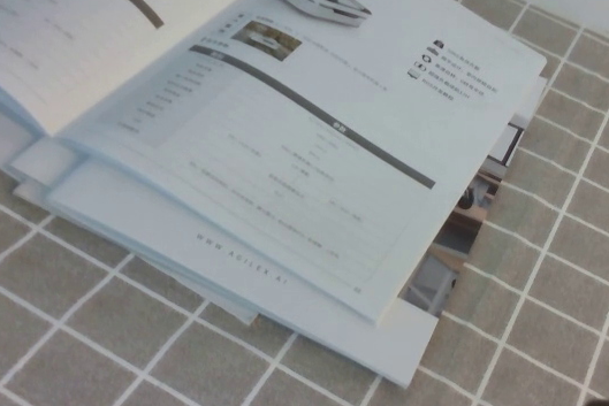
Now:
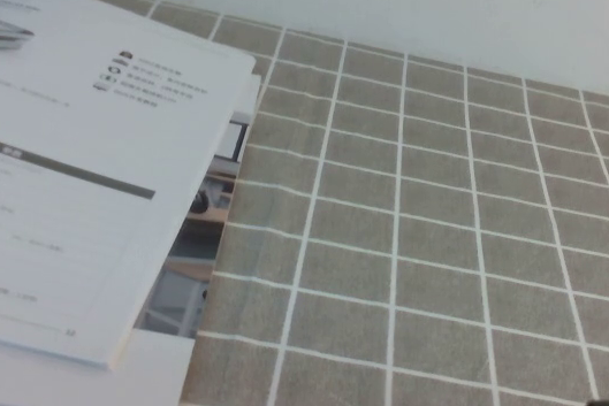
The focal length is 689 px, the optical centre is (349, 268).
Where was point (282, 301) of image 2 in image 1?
[511, 304]
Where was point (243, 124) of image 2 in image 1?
[519, 128]
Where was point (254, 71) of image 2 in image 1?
[543, 74]
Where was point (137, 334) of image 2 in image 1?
[399, 302]
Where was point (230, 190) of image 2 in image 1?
[494, 192]
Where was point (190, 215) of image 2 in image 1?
[456, 209]
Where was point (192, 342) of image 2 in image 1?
[437, 320]
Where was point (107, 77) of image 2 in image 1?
[419, 65]
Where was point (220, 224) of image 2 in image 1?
[478, 223]
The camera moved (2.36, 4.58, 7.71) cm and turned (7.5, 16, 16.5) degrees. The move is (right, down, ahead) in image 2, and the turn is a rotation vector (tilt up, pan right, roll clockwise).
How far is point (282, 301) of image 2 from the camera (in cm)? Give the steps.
In image 1: (511, 304)
Lens distortion: small
Corrected for the turn = (511, 304) rotated by (-7.5, -16, -16.5) degrees = (335, 373)
Parallax in y = 373 - 301 = 72 px
Pixels from centre = 373 - 268 = 105 px
Depth = (focal length * move down - pixels from centre * move ahead) / parallax = (689 * 4.58 - 105 * 7.71) / 72 = (3155.62 - 809.55) / 72 = 2346.07 / 72 = 32.6 cm
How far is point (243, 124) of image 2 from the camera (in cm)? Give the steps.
In image 1: (519, 128)
Lens distortion: small
Corrected for the turn = (519, 128) rotated by (-7.5, -16, -16.5) degrees = (292, 208)
Parallax in y = 208 - 124 = 84 px
Pixels from centre = 208 - 268 = -60 px
Depth = (focal length * move down - pixels from centre * move ahead) / parallax = (689 * 4.58 - (-60) * 7.71) / 84 = (3155.62 - (-462.6)) / 84 = 3618.22 / 84 = 43.1 cm
